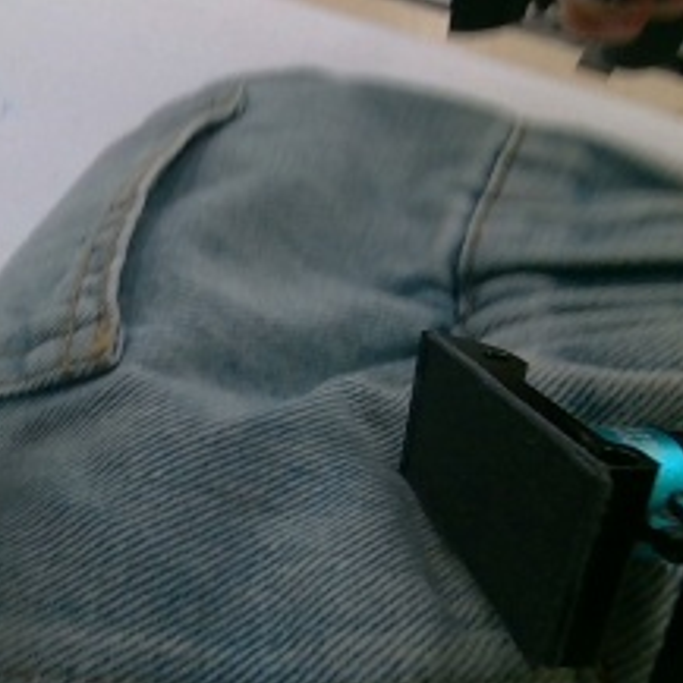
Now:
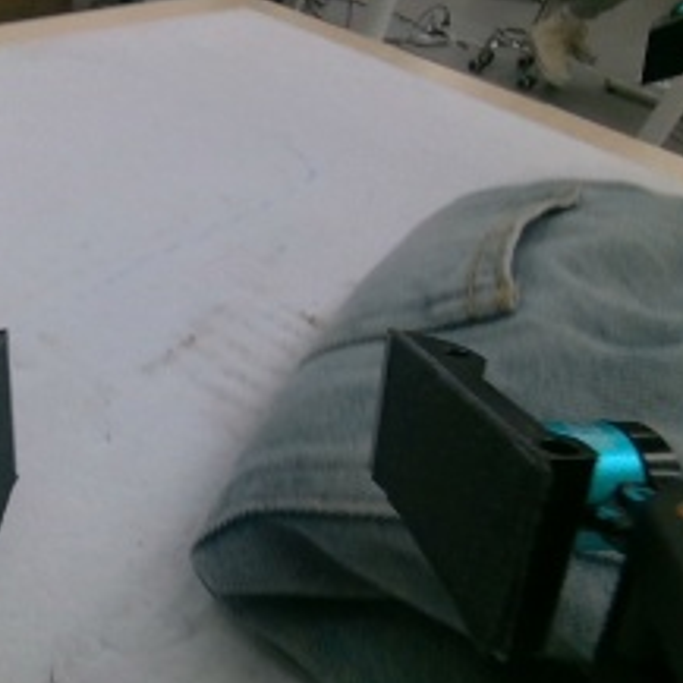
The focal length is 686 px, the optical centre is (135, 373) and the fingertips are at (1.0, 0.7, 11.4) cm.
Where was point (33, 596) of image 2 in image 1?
out of view
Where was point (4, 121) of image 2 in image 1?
out of view
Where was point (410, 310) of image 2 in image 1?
[6, 353]
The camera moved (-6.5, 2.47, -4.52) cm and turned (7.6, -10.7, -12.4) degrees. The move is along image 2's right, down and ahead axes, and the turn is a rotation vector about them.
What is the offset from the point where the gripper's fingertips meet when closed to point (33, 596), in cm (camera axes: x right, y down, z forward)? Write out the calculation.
Match in image 1: out of view, so can't triangulate
Depth ~ 15.2 cm
Right of the camera = (x - centre x) * depth / focal length = (33 - 135) * 15.2 / 686 = -2.3 cm
Down from the camera = (y - centre y) * depth / focal length = (596 - 373) * 15.2 / 686 = 4.9 cm
Offset = (right, down, depth) - fingertips = (-2.3, 4.9, 15.2) - (1.0, 0.7, 11.4) = (-3.3, 4.2, 3.8) cm
Between the fingers? no
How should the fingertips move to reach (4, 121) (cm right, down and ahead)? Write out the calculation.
Match in image 1: out of view, so can't triangulate
Depth ~ 32.5 cm
Right of the camera = (x - centre x) * depth / focal length = (4 - 135) * 32.5 / 686 = -6.2 cm
Down from the camera = (y - centre y) * depth / focal length = (121 - 373) * 32.5 / 686 = -11.9 cm
Offset = (right, down, depth) - fingertips = (-6.2, -11.9, 32.5) - (1.0, 0.7, 11.4) = (-7.2, -12.6, 21.1) cm
Between the fingers? no
